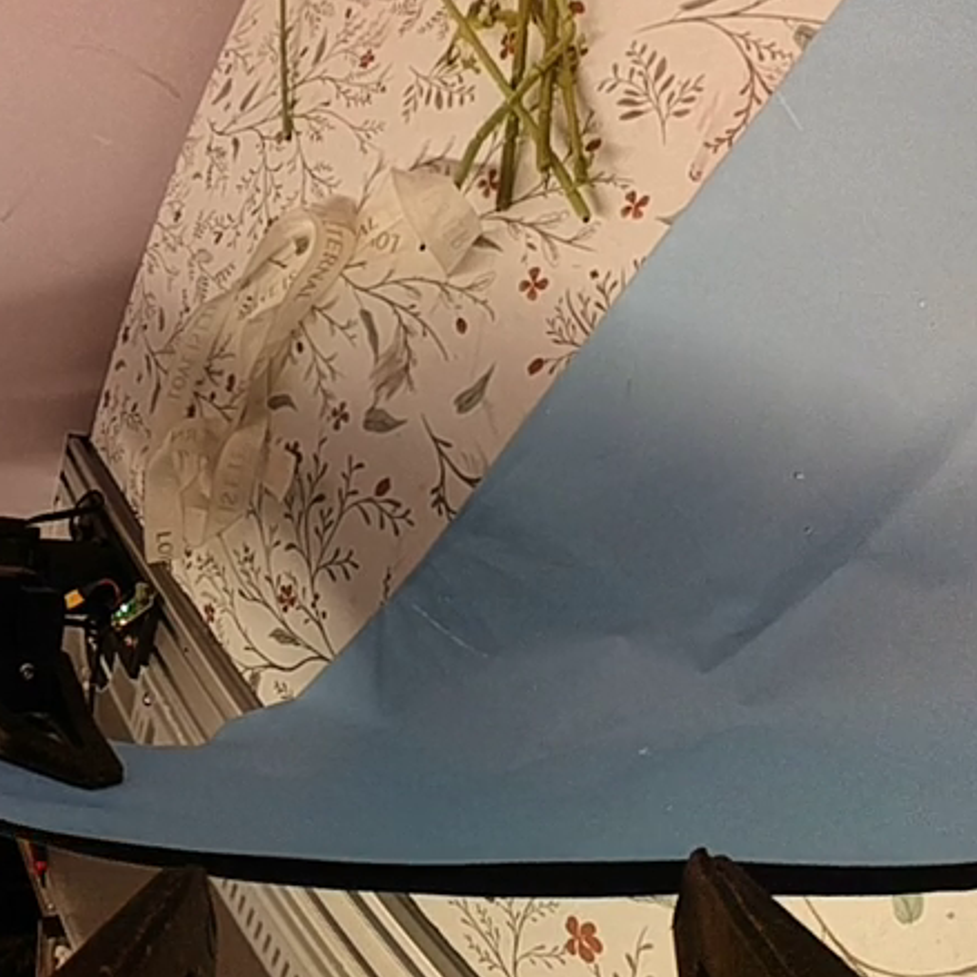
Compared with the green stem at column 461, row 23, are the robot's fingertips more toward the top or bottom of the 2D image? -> The robot's fingertips are nearer the bottom of the 2D image than the green stem at column 461, row 23.
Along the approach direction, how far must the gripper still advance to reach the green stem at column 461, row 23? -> 35.7 cm or so.
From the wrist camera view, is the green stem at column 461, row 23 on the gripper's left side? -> No
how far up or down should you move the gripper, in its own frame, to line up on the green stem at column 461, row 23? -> It's 17.8 cm up in the gripper's frame.
